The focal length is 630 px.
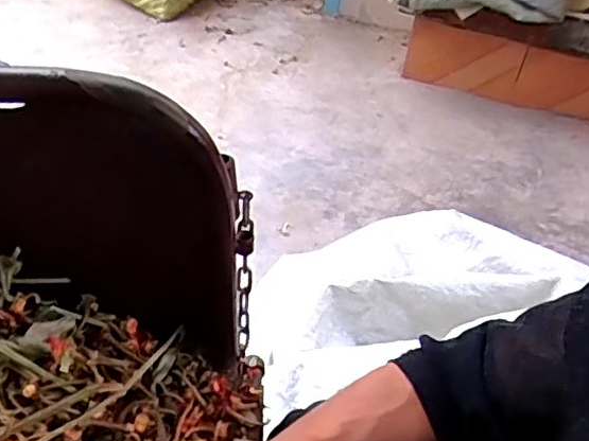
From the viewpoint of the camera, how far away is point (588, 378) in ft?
0.98

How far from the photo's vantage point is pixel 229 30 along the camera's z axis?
192.4 cm

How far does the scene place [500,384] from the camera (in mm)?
353

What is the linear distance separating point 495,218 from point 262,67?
802 mm

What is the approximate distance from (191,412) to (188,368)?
34mm

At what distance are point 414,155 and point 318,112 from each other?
0.878 feet

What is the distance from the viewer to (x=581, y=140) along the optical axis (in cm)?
144.6

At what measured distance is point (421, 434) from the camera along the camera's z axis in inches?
14.32

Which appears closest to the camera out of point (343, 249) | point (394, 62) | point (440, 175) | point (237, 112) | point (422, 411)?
point (422, 411)

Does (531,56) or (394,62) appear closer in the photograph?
(531,56)

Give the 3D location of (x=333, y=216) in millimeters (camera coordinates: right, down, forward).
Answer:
(79, -8, 1267)

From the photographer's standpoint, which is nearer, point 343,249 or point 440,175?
point 343,249

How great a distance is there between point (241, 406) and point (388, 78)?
4.541ft

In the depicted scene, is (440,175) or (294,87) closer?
(440,175)

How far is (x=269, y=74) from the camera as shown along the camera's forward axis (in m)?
1.72

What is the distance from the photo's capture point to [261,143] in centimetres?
148.1

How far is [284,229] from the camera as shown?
123.3cm

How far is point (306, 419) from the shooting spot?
1.165 feet

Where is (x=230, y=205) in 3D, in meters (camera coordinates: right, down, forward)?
(-0.039, -0.009, 0.380)

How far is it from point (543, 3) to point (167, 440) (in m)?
1.28

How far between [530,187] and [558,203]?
6.7 centimetres

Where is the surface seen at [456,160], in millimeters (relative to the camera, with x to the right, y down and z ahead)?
(370, -137, 1436)

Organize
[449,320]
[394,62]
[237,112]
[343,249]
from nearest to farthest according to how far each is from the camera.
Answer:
[449,320] < [343,249] < [237,112] < [394,62]
